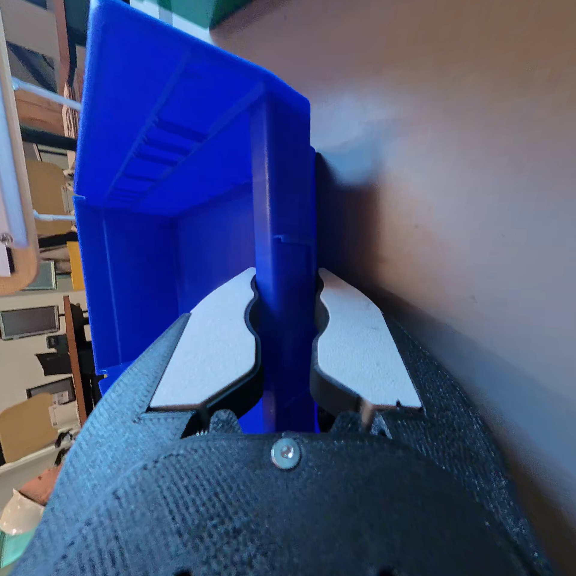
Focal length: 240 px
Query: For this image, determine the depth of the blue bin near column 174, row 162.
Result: I'd say 6.4 inches.
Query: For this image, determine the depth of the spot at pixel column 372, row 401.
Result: I'd say 2.5 inches.
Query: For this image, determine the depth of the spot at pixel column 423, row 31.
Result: I'd say 3.9 inches.
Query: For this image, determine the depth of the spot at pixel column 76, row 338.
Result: I'd say 53.9 inches.
